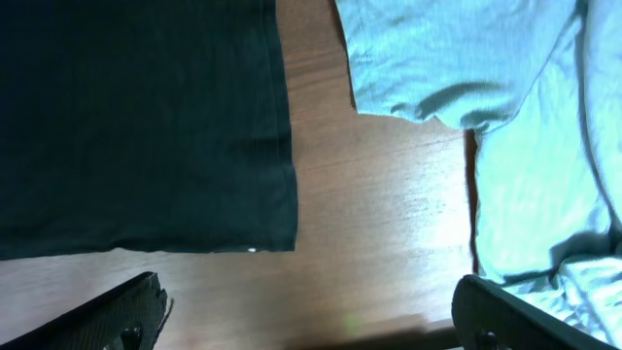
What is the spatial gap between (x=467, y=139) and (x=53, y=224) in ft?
1.302

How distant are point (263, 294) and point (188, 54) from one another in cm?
24.9

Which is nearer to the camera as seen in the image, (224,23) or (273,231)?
(224,23)

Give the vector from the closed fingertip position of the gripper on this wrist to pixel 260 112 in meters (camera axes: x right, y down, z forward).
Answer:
(-0.039, -0.087, 0.171)

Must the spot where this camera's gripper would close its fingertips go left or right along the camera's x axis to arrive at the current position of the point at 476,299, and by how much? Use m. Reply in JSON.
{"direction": "right", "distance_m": 0.045}

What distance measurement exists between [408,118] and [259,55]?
0.432ft

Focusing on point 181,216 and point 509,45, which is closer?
point 509,45

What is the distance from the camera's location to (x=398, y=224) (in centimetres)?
31.1

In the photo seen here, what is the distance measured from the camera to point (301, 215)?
306 millimetres

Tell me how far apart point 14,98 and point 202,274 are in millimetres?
225

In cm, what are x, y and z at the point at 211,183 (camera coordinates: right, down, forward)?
(-8.9, 0.9, 28.9)

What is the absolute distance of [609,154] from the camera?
267 millimetres

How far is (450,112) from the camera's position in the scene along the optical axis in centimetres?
26.0

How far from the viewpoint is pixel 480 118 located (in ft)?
0.851

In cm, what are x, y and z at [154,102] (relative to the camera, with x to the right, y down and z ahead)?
(-12.8, -5.9, 26.0)

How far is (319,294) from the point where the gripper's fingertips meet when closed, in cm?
26.8

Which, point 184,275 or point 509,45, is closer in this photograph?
point 509,45

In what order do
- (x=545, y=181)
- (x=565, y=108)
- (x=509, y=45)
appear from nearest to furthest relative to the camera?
(x=509, y=45) < (x=565, y=108) < (x=545, y=181)

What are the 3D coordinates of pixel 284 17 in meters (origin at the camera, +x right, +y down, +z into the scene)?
(-0.018, -0.118, 0.238)

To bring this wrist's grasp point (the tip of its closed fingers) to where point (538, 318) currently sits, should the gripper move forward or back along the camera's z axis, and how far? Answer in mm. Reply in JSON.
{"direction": "back", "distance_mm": 29}

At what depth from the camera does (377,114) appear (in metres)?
0.266

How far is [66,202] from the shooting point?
11.57 inches

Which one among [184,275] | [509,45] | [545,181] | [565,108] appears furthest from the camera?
[184,275]

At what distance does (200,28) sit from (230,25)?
0.076 feet

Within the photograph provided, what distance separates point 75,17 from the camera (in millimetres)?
235

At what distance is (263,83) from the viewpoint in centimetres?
25.6

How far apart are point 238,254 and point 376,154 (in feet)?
0.560
